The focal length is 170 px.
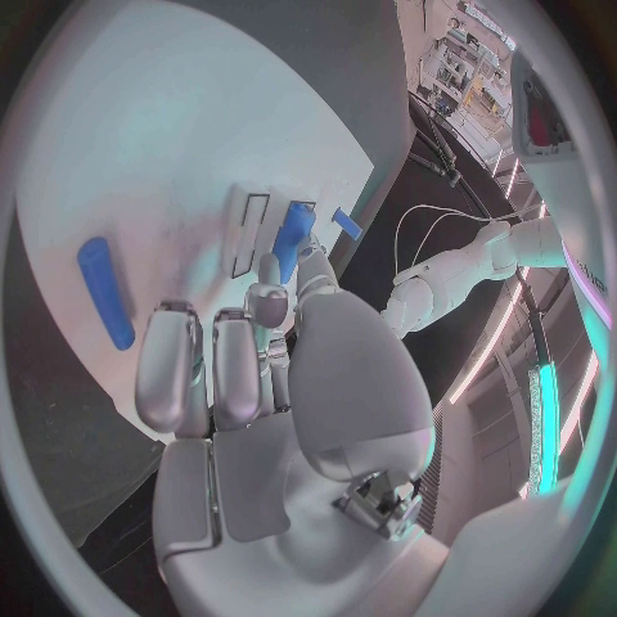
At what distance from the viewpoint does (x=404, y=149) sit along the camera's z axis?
37.6 cm

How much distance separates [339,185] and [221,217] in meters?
0.168

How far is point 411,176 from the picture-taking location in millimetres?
522

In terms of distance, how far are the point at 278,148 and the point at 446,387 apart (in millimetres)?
1298

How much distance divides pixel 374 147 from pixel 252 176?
0.235 metres

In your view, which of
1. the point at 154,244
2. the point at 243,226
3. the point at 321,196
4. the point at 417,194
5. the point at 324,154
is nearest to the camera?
the point at 154,244

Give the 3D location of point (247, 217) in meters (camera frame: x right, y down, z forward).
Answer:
(-0.035, -0.046, 0.102)

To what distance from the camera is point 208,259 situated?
4.23 inches

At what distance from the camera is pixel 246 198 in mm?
92

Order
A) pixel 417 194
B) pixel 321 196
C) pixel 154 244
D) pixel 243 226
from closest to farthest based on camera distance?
pixel 154 244
pixel 243 226
pixel 321 196
pixel 417 194

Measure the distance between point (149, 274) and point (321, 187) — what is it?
171 millimetres

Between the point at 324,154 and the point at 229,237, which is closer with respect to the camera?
the point at 229,237

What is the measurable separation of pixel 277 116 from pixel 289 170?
0.040 m

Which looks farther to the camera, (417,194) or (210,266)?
(417,194)

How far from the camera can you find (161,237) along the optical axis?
0.069 metres

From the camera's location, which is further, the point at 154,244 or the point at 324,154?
the point at 324,154

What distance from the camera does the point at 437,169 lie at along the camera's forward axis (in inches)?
17.66

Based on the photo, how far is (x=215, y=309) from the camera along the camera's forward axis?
145 mm

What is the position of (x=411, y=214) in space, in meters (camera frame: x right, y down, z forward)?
(0.431, -0.297, 0.570)

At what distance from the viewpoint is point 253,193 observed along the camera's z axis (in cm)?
9.3

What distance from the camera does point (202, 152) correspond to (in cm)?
6.2

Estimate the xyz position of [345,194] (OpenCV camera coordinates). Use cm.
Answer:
(6.3, -13.6, 23.6)

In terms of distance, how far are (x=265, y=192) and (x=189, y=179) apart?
0.159 ft
